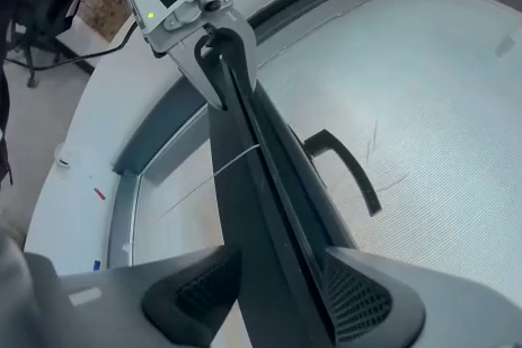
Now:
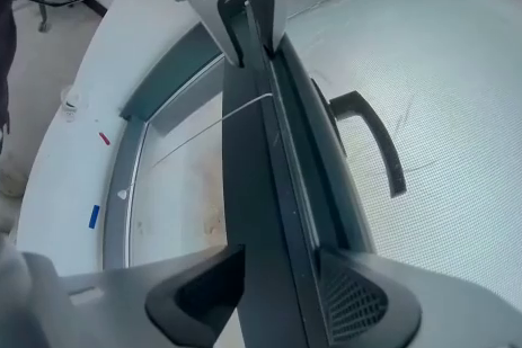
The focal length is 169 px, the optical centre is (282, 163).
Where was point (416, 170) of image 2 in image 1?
[389, 188]
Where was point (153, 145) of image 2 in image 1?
[148, 197]
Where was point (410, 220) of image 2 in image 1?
[393, 233]
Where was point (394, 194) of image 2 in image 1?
[372, 213]
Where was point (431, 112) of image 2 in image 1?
[395, 132]
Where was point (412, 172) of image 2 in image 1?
[385, 191]
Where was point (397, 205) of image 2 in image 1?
[376, 222]
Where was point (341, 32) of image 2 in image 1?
[307, 73]
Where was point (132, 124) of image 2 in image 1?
[125, 178]
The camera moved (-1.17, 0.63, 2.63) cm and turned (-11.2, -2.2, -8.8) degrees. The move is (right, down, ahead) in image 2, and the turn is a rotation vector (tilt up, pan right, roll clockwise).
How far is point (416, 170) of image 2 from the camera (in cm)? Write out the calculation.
In image 1: (389, 188)
Lens distortion: too large to triangulate
Depth ~ 15.3 cm
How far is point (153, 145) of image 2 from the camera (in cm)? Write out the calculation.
In image 1: (148, 197)
Lens distortion: too large to triangulate
Depth ~ 53.4 cm
